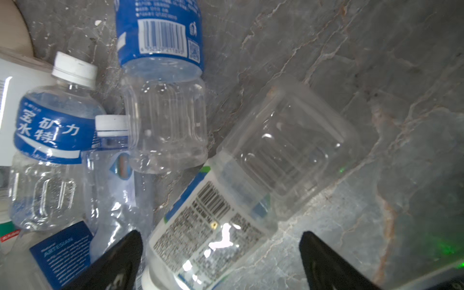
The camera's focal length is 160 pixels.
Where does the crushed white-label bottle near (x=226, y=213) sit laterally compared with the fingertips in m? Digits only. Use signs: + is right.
0.004
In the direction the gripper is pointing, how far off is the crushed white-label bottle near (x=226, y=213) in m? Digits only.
0.009
